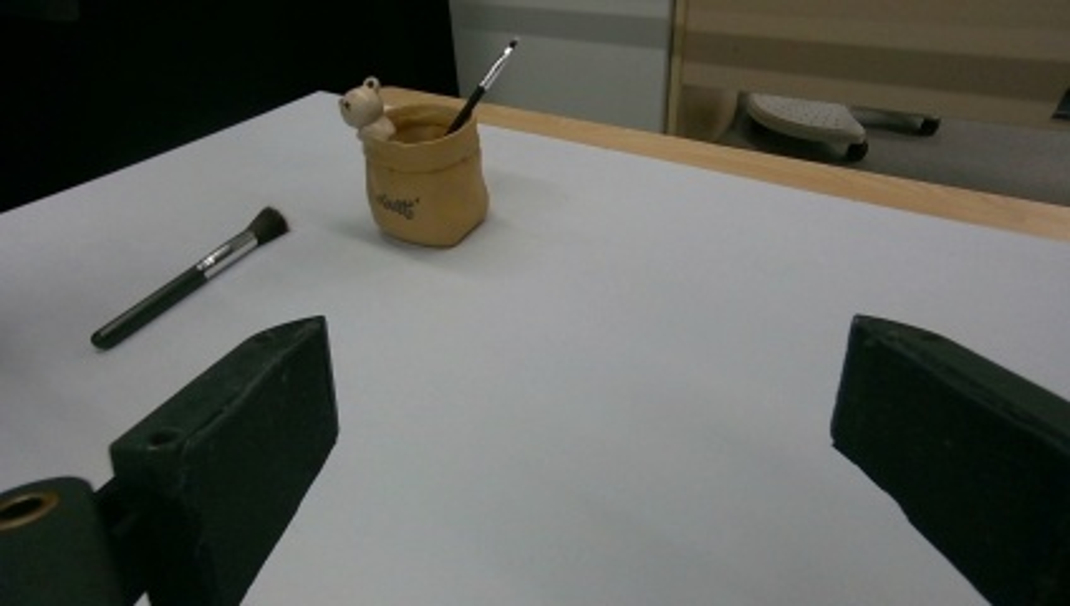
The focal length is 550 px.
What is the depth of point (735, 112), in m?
2.009
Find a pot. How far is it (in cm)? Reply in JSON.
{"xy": [422, 178], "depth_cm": 34.7}
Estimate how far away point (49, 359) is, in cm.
31.7
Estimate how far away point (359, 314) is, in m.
0.330
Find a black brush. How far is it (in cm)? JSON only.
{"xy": [190, 279], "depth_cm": 35.9}
